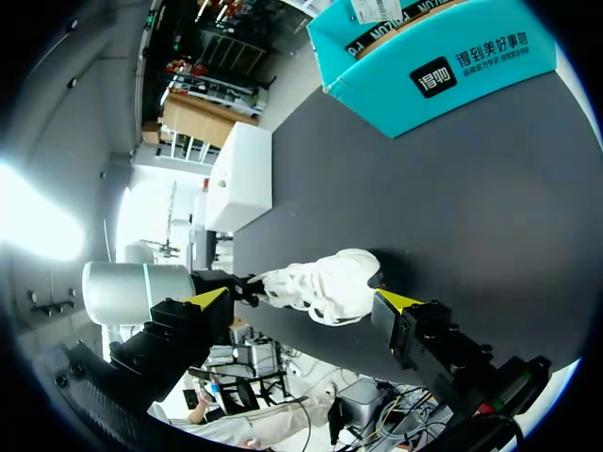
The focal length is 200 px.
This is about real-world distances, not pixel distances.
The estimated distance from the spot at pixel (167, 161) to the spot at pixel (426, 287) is 218.5 in.
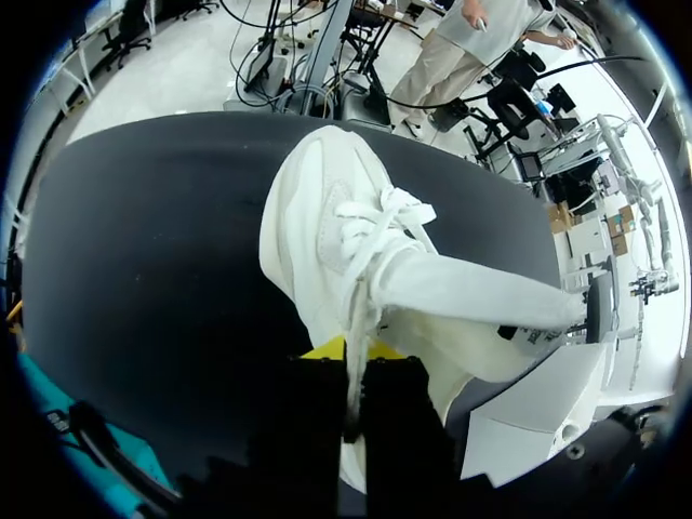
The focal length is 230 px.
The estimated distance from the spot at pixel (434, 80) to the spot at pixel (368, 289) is 49.7 in.
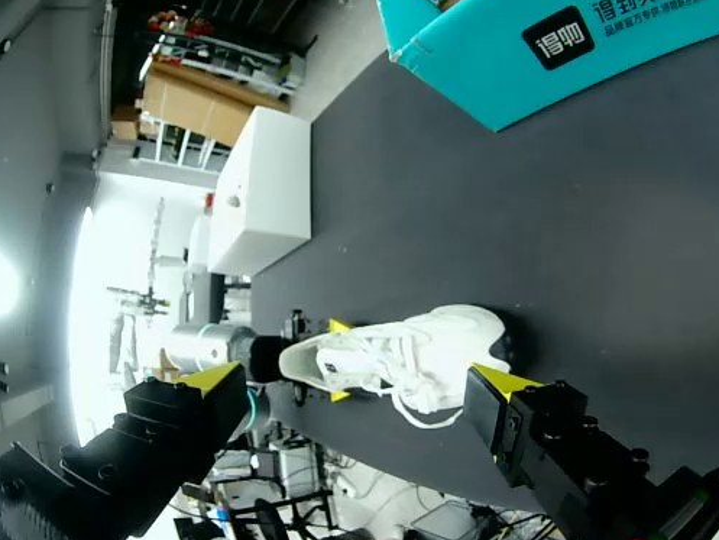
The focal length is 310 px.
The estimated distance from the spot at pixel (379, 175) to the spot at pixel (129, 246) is 189.3 in.
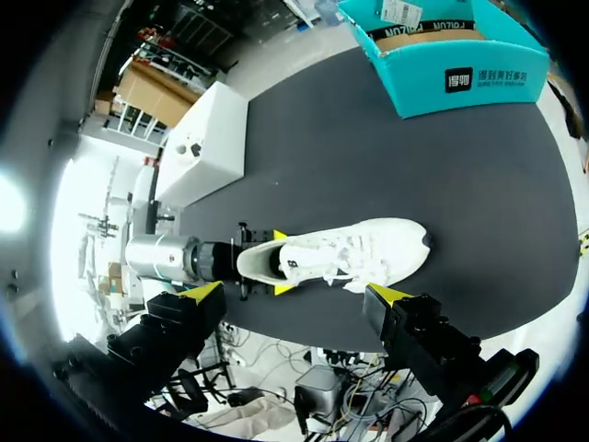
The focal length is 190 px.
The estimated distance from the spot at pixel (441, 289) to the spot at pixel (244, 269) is 12.4 in.
